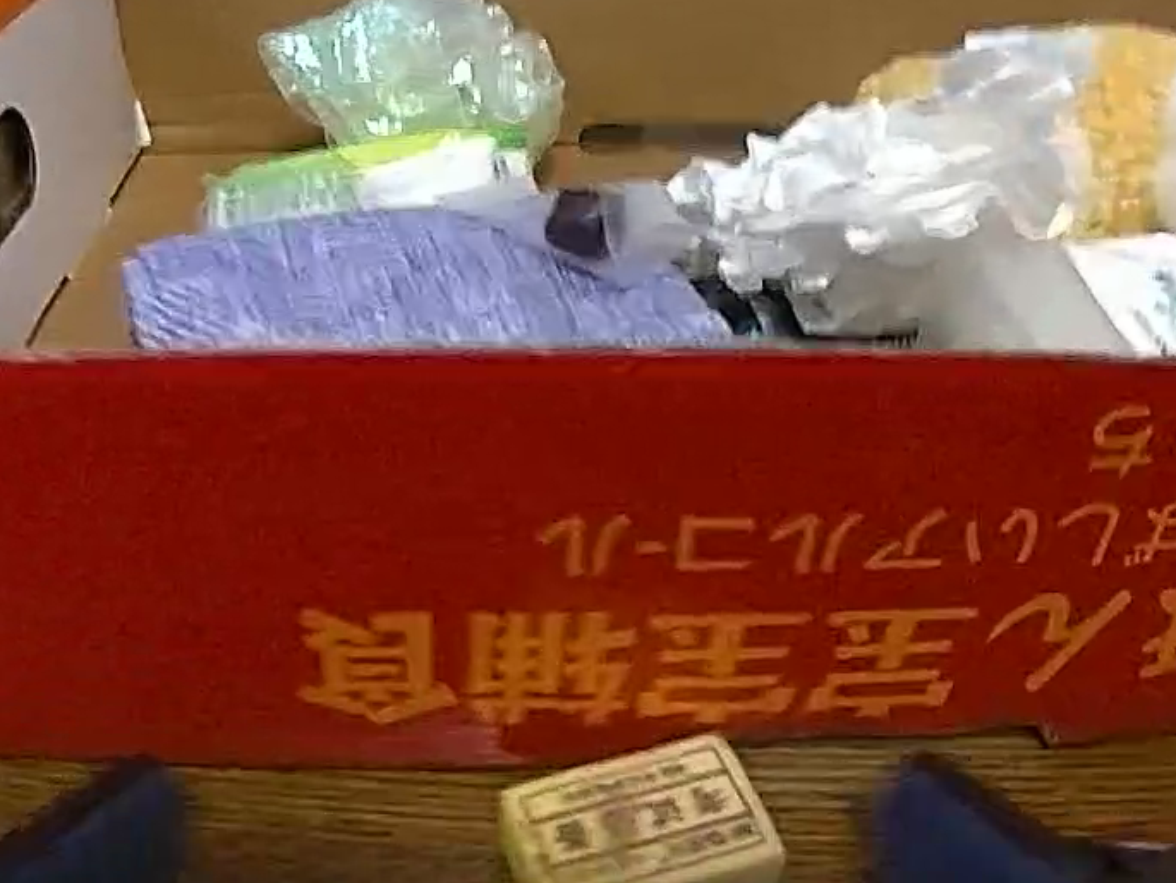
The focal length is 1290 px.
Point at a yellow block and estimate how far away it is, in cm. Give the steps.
Location: (641, 864)
Opposite edges: (509, 881), (770, 813)
Span in pixels = sqrt((770 - 509)^2 + (881 - 813)^2) = 270 px
Actual span ≈ 3.4 cm
Distance from the camera = focal length * actual span / span in pixels = 1290 * 3.4 / 270 = 16.2 cm
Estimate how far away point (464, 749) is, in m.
0.173
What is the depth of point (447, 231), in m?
0.208
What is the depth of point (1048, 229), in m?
0.203
